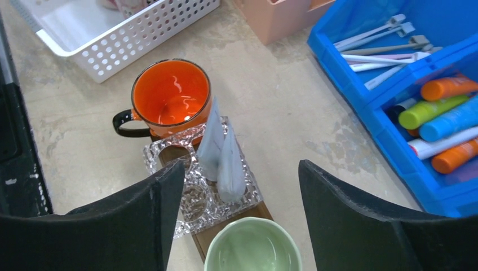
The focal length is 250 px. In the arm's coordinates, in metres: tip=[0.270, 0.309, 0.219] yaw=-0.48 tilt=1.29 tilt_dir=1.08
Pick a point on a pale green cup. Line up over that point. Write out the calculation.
Pale green cup: pixel (253, 245)
Where the gripper would land: (239, 181)
Gap right in the picture: about 0.017 m
Gap up in the picture: about -0.048 m
Picture right, in the arm's axes = (cos(yaw), sin(yaw)) = (cos(-0.48), sin(-0.48)) = (0.887, -0.462)
Picture up, in the arm's axes = (-sin(yaw), cos(yaw)) = (0.462, 0.887)
Move = gap right * picture right + gap up * picture up = 0.017 * (0.887, -0.462) + (-0.048) * (0.462, 0.887) = (-0.007, -0.050) m
Target = tip + move = (0.270, 0.309) + (-0.007, -0.050) = (0.263, 0.259) m
Length of the move = sqrt((-0.007)^2 + (-0.050)^2) = 0.050 m
Lined up before moving (within 0.02 m)? 0.050 >= 0.02, so no
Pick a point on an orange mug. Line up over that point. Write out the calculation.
Orange mug: pixel (171, 86)
Where the gripper would land: (239, 181)
Gap right in the picture: about -0.089 m
Gap up in the picture: about 0.147 m
Picture right, in the arm's axes = (cos(yaw), sin(yaw)) = (cos(-0.48), sin(-0.48)) = (0.887, -0.462)
Picture up, in the arm's axes = (-sin(yaw), cos(yaw)) = (0.462, 0.887)
Move = gap right * picture right + gap up * picture up = -0.089 * (0.887, -0.462) + 0.147 * (0.462, 0.887) = (-0.011, 0.172) m
Target = tip + move = (0.270, 0.309) + (-0.011, 0.172) = (0.259, 0.481) m
Length of the move = sqrt((-0.011)^2 + 0.172^2) = 0.172 m
Lined up before moving (within 0.02 m)? 0.172 >= 0.02, so no
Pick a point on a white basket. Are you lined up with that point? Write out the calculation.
White basket: pixel (85, 31)
Where the gripper would land: (239, 181)
Gap right in the picture: about -0.273 m
Gap up in the picture: about 0.300 m
Picture right, in the arm's axes = (cos(yaw), sin(yaw)) = (cos(-0.48), sin(-0.48)) = (0.887, -0.462)
Picture up, in the arm's axes = (-sin(yaw), cos(yaw)) = (0.462, 0.887)
Move = gap right * picture right + gap up * picture up = -0.273 * (0.887, -0.462) + 0.300 * (0.462, 0.887) = (-0.104, 0.392) m
Target = tip + move = (0.270, 0.309) + (-0.104, 0.392) = (0.166, 0.701) m
Length of the move = sqrt((-0.104)^2 + 0.392^2) = 0.406 m
Lined up (within 0.02 m)? 0.406 >= 0.02, so no
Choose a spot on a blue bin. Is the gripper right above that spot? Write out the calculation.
Blue bin: pixel (445, 193)
Where the gripper would land: (239, 181)
Gap right in the picture: about 0.257 m
Gap up in the picture: about 0.010 m, ignoring height (the point only appears below the landing spot because of the viewpoint)
Picture right, in the arm's axes = (cos(yaw), sin(yaw)) = (cos(-0.48), sin(-0.48)) = (0.887, -0.462)
Picture up, in the arm's axes = (-sin(yaw), cos(yaw)) = (0.462, 0.887)
Move = gap right * picture right + gap up * picture up = 0.257 * (0.887, -0.462) + 0.010 * (0.462, 0.887) = (0.233, -0.110) m
Target = tip + move = (0.270, 0.309) + (0.233, -0.110) = (0.503, 0.199) m
Length of the move = sqrt(0.233^2 + (-0.110)^2) = 0.258 m
Lined up (within 0.02 m)? 0.258 >= 0.02, so no
